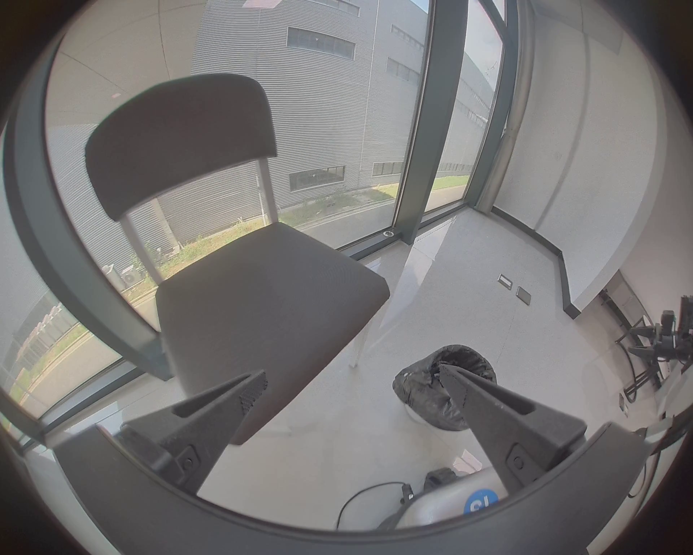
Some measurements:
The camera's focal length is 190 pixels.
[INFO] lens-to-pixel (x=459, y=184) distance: 170 cm
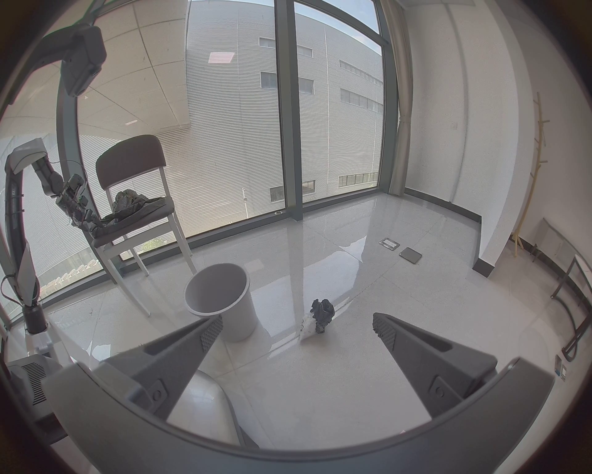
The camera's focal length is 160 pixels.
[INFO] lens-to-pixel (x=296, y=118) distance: 94 cm
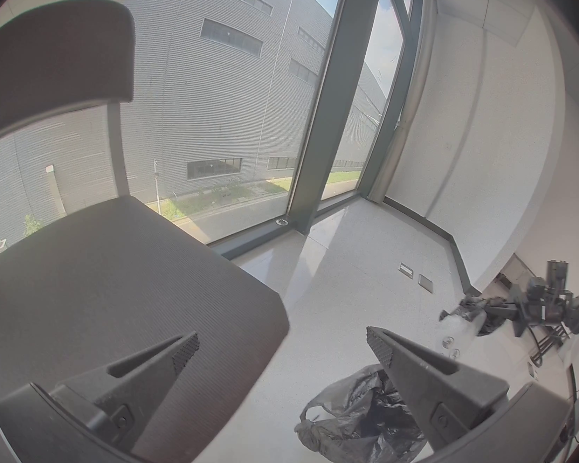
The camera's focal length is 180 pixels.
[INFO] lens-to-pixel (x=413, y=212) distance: 219 cm
